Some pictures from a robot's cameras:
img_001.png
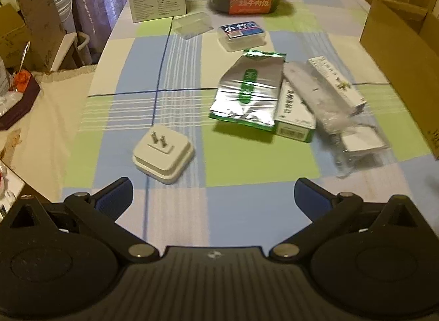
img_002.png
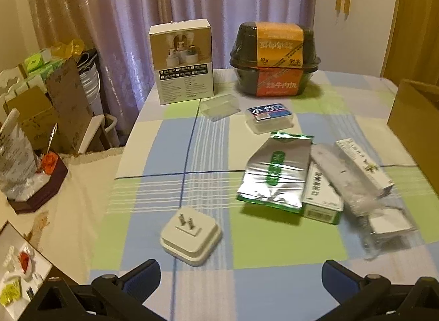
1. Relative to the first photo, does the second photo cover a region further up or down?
up
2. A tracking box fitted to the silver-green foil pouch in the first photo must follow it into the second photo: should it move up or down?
down
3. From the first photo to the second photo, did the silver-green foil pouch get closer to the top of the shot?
no
